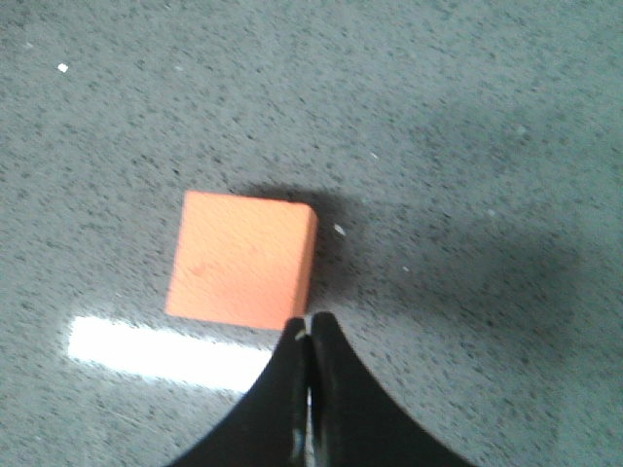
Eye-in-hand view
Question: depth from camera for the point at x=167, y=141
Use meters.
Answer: Around 0.296 meters.

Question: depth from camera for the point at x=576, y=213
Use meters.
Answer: Around 0.273 meters.

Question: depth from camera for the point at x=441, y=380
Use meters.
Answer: Around 0.269 meters.

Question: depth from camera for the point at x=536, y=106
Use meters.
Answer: Around 0.281 meters.

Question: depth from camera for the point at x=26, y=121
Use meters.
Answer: Around 0.305 meters.

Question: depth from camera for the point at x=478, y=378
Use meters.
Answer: Around 0.267 meters.

